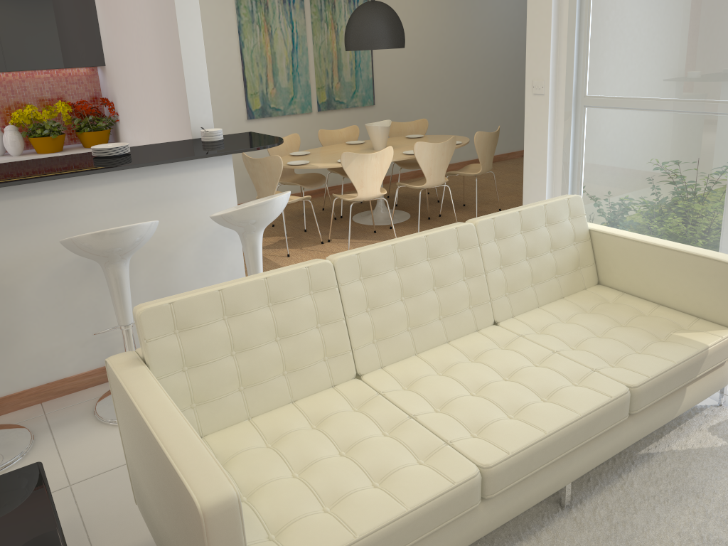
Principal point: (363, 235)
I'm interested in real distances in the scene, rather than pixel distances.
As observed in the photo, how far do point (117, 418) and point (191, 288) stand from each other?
4.93ft

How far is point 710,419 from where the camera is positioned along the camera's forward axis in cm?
291

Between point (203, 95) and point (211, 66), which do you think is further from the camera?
point (211, 66)

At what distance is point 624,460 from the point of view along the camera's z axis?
2.66 metres

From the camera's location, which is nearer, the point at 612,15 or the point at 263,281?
the point at 263,281

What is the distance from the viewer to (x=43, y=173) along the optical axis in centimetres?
319

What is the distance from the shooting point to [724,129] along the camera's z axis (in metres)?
4.17

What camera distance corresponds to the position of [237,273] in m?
3.88

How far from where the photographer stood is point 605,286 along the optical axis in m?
3.37

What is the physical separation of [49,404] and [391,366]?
1.96 metres

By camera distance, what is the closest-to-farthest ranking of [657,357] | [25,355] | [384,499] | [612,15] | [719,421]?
1. [384,499]
2. [657,357]
3. [719,421]
4. [25,355]
5. [612,15]

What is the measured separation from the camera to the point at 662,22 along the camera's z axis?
172 inches

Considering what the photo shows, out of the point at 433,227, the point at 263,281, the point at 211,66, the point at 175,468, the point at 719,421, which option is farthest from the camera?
the point at 211,66

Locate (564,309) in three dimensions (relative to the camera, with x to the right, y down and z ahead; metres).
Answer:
(0.99, 0.36, 3.10)

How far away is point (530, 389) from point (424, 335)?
1.73 ft

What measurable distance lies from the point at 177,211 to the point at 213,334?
1500 millimetres

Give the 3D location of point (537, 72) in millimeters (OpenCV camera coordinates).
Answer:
(1422, -1333, 5147)

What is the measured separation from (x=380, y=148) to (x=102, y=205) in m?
3.47

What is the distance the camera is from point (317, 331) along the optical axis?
250 centimetres

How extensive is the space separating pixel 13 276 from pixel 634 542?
3.03 metres

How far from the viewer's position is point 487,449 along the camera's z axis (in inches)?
82.4

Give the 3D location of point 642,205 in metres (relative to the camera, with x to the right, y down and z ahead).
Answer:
(2.12, -0.23, 4.79)

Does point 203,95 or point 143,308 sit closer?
point 143,308
